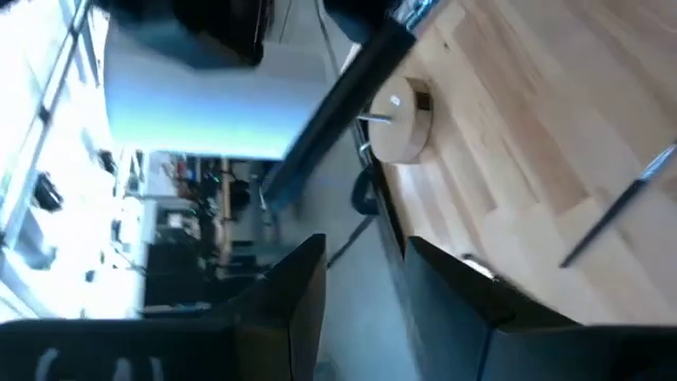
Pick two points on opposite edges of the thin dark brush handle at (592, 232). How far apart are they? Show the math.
Real span: about 9.9 cm
Edges: (561, 267), (642, 180)
Span in pixels = sqrt((642 - 561)^2 + (267 - 180)^2) = 119 px
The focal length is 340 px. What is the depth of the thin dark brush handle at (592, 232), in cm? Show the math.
Distance from the camera = focal length * real span / span in pixels = 340 * 9.9 / 119 = 28.3 cm
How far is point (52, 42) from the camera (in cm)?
368.9
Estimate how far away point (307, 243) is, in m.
0.095
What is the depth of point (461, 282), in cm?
7.4
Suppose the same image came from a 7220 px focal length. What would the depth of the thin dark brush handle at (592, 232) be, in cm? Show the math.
Distance from the camera = focal length * real span / span in pixels = 7220 * 9.9 / 119 = 600.7 cm
